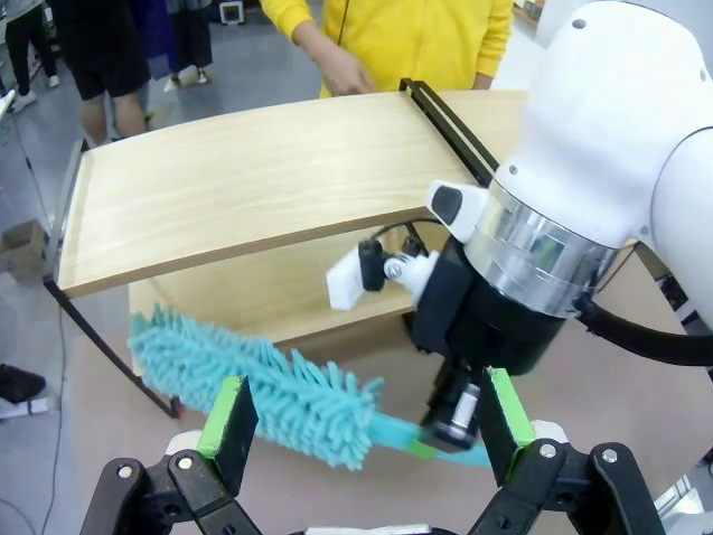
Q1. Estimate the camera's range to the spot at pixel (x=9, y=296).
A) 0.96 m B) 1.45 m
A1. B

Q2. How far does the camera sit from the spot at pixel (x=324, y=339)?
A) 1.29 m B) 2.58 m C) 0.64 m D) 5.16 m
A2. C

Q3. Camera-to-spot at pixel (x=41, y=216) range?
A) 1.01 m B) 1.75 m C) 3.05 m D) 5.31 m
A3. B

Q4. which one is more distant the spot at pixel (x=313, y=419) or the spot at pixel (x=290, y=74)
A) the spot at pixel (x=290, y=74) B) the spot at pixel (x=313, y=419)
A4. A

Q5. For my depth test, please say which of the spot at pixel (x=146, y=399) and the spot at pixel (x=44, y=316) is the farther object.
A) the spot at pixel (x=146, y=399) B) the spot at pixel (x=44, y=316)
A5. B

